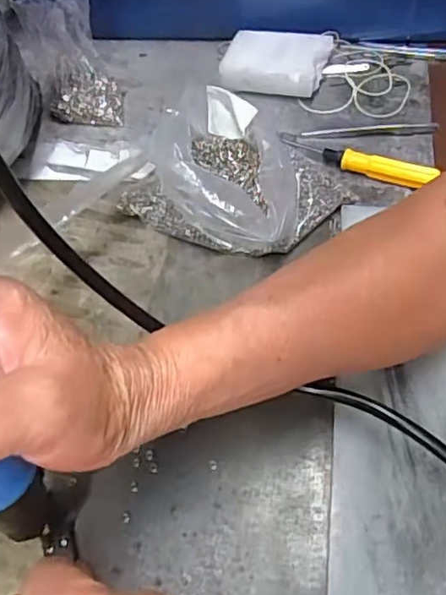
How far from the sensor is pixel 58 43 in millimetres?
429

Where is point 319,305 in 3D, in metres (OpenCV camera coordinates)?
(0.043, 0.002, 0.258)

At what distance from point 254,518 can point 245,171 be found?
22.0 centimetres

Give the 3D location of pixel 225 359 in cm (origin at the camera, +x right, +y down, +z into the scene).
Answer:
(0.1, 2.4, 24.5)

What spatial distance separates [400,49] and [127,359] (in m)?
0.378

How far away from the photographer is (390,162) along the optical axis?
0.394 meters

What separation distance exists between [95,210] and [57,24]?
0.146 meters

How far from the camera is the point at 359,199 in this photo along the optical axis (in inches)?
15.56

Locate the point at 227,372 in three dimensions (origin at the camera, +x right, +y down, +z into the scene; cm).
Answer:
(0.2, 2.9, 24.8)

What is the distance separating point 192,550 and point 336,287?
14.5 cm

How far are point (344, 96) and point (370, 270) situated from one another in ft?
0.783

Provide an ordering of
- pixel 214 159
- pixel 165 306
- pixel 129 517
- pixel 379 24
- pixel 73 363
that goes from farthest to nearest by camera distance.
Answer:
pixel 379 24, pixel 214 159, pixel 165 306, pixel 129 517, pixel 73 363

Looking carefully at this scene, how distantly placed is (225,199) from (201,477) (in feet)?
0.497

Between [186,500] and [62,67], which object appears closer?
[186,500]

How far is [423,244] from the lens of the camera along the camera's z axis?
266mm

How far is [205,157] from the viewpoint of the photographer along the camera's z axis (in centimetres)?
41.6

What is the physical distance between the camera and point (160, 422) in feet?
0.785

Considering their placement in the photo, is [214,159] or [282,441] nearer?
[282,441]

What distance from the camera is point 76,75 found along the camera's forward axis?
451 mm

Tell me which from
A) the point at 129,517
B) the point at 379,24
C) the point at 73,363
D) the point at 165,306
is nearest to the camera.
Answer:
the point at 73,363

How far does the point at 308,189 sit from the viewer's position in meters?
0.387

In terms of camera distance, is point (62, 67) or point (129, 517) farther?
point (62, 67)

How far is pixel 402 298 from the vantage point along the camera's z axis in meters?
0.265
